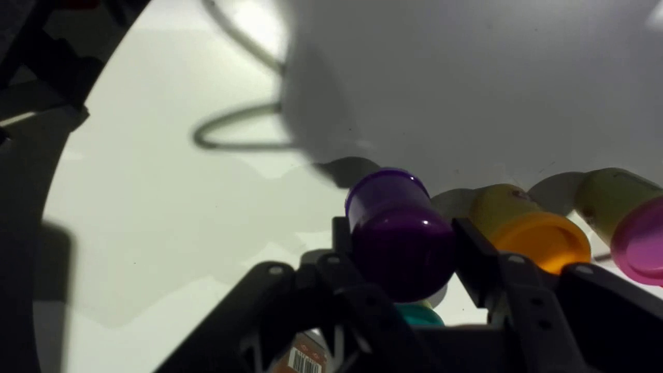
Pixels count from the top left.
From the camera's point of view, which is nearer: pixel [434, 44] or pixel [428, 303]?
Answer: pixel [434, 44]
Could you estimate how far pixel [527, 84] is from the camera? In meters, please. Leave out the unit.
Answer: 0.212
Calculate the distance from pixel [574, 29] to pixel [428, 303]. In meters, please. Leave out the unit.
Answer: 0.174
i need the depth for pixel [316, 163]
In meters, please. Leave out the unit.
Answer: 0.236
